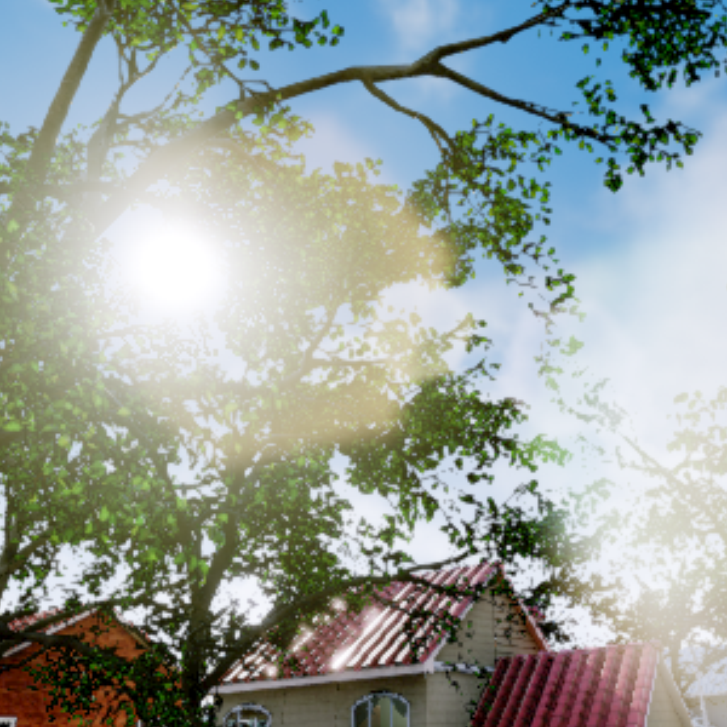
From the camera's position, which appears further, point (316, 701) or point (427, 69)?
point (316, 701)

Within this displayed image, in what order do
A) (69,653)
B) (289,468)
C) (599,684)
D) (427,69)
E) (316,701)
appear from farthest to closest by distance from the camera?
(69,653) → (316,701) → (599,684) → (427,69) → (289,468)

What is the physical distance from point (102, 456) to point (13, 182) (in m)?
4.42

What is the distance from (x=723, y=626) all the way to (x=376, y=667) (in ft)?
35.6

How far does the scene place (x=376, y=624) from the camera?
79.8 feet

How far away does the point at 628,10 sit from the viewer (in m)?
16.9

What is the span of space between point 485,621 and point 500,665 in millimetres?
1352

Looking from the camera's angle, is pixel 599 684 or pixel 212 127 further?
pixel 599 684

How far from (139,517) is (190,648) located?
19.1 ft

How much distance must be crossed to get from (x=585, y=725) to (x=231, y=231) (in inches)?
604

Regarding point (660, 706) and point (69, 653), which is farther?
point (69, 653)

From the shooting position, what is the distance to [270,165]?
22.3 m

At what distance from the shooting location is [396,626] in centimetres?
2355

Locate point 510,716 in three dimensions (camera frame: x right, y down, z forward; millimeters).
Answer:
(4240, 9872, 21538)

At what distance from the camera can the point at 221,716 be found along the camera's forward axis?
25.2m

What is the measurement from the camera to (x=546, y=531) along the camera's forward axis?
616 inches

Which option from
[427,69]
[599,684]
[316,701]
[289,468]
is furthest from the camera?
[316,701]

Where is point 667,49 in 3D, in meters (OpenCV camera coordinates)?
(7.40, -7.59, 17.64)

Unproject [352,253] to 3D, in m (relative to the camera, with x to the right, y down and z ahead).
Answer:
(-0.07, -1.65, 11.74)

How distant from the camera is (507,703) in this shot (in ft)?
72.2

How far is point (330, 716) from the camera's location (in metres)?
22.7

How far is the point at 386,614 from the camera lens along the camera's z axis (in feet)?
81.3

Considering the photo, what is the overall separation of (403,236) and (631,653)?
15814mm
